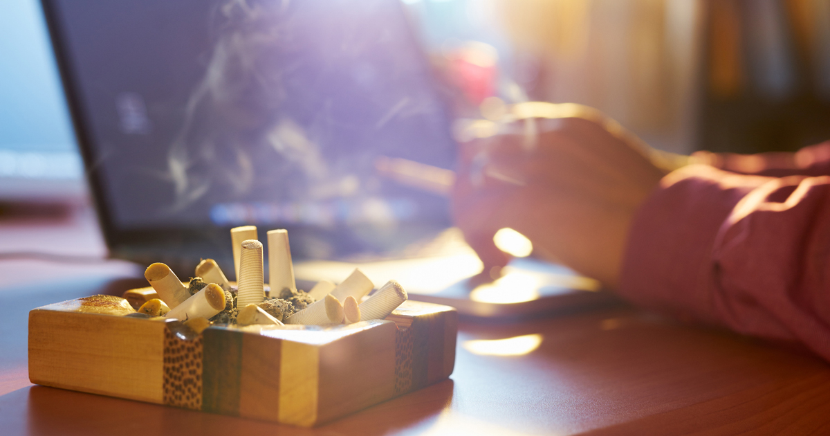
What's the cigarette butt at (250, 274)'s width, in metres? Just the number. Answer: 0.008
Camera distance of the cigarette butt at (250, 274), in metres? Just the number. Answer: 0.260
